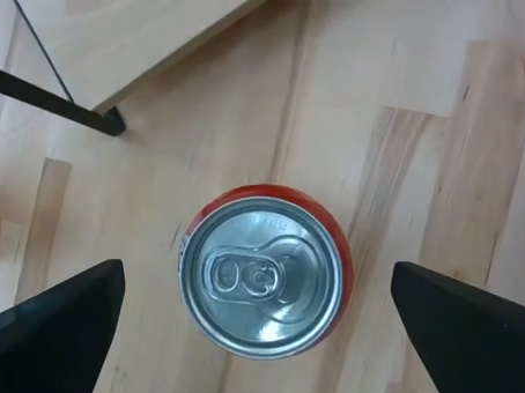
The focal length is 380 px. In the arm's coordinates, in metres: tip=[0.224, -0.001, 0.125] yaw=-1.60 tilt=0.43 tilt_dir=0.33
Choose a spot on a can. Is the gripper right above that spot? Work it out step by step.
Can: pixel (265, 274)
Where the gripper would land: (263, 271)
Offset right in the picture ~ 0.001 m
Offset up in the picture ~ -0.002 m
Picture right, in the arm's axes = (cos(yaw), sin(yaw)) = (cos(-1.60), sin(-1.60)) = (-0.029, -1.000)
Picture up, in the arm's axes = (-sin(yaw), cos(yaw)) = (1.000, -0.029)
Move = offset right * picture right + offset up * picture up = 0.001 * (-0.029, -1.000) + (-0.002) * (1.000, -0.029) = (-0.002, -0.001) m
Goal = tip + move = (0.224, -0.001) + (-0.002, -0.001) = (0.222, -0.002) m
Length of the move = sqrt((-0.002)**2 + (-0.001)**2) = 0.002 m
Lined up (within 0.02 m)? 0.002 < 0.02, so yes
